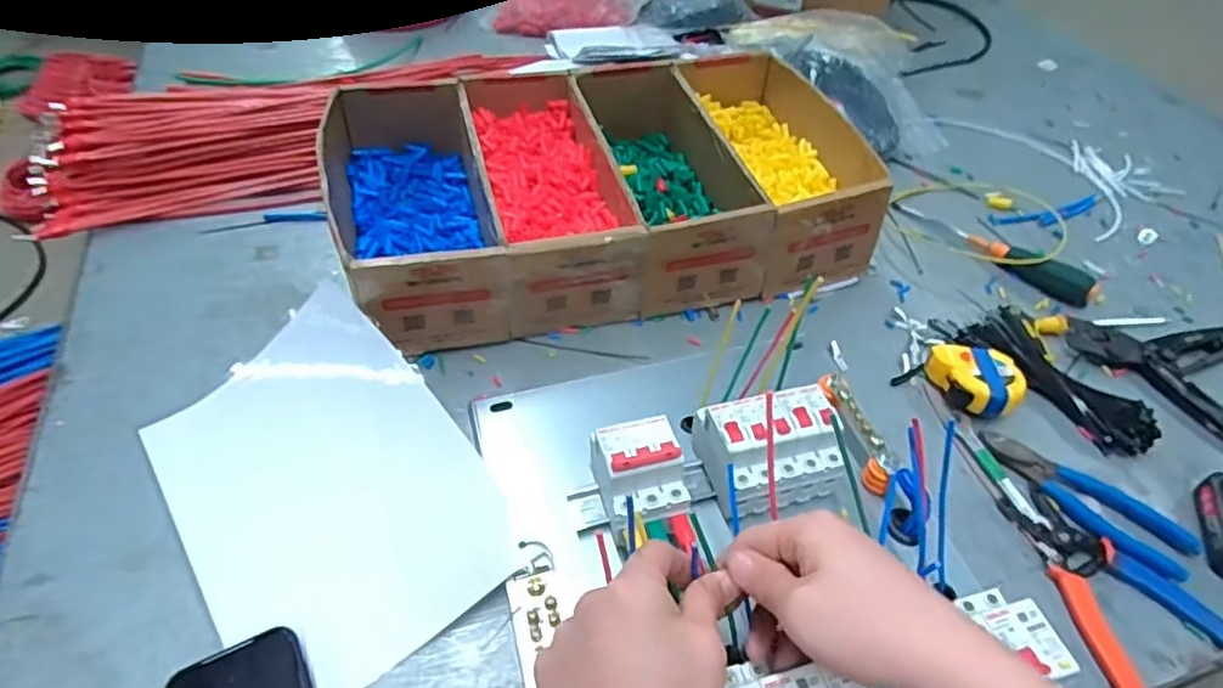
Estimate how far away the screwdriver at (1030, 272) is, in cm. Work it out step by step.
Edges: (898, 203), (1093, 299)
Physical size across the line of sight: about 24.4 cm
Size in the image = sqrt((1093 - 898)^2 + (299 - 203)^2) = 217 px
Focal length: about 700 px
Distance = focal length * physical size / size in the image = 700 * 24.4 / 217 = 78.7 cm
